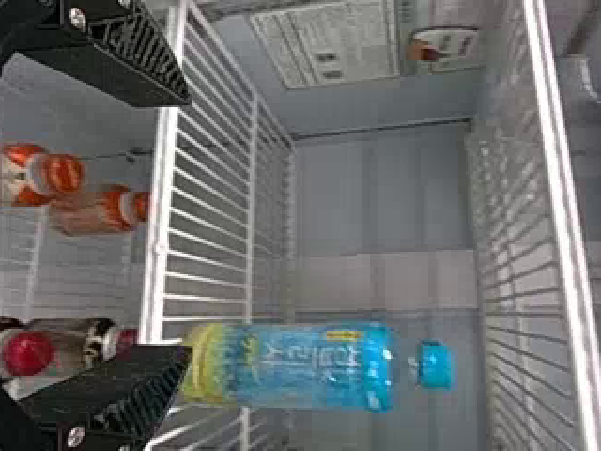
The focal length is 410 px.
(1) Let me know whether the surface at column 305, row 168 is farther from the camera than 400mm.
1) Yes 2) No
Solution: 1
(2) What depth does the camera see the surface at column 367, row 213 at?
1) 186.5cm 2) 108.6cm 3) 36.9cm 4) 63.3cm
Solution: 4
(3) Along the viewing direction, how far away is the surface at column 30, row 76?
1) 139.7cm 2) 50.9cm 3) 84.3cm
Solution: 2
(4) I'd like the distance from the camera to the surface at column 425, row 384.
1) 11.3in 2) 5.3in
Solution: 1
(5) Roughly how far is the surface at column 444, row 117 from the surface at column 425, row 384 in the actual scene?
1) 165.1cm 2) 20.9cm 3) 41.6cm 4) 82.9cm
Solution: 3
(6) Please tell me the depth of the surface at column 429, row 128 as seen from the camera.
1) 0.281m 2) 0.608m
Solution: 2
